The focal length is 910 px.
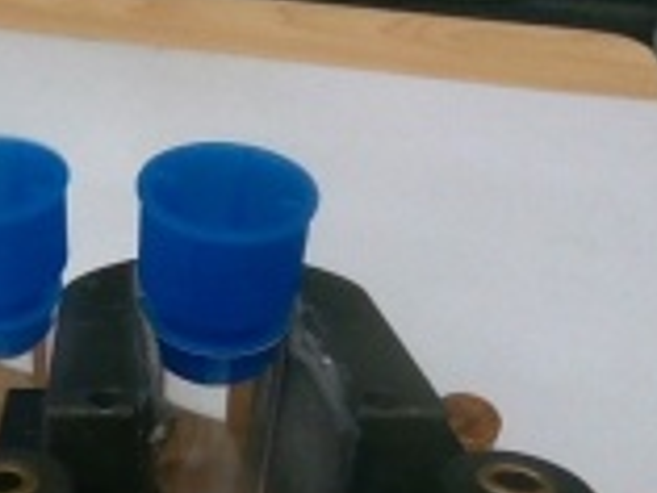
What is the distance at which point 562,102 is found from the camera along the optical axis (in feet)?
1.176

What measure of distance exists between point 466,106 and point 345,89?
44 millimetres

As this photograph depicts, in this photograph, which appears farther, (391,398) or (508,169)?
(508,169)

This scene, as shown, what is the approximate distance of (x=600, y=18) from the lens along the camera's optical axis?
187.4cm

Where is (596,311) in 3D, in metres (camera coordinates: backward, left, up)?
(-0.270, -0.070, -0.018)

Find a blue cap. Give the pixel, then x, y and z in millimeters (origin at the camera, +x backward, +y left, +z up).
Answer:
(228, 361), at (-72, 8, -9)

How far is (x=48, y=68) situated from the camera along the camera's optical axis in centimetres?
35.1

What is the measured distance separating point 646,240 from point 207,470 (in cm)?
24.4

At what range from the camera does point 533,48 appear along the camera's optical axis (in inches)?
17.07

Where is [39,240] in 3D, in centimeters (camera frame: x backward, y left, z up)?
(-7.1, 2.3, 0.1)

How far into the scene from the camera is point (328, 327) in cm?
8.6

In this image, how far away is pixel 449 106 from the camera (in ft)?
1.152

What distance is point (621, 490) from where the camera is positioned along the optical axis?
0.731ft

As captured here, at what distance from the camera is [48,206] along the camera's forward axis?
71 millimetres

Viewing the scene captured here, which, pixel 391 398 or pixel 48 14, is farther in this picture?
pixel 48 14

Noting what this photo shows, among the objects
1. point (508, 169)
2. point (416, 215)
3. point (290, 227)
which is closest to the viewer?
point (290, 227)

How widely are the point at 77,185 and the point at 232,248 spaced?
9.46 inches

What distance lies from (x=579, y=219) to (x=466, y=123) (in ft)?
0.198
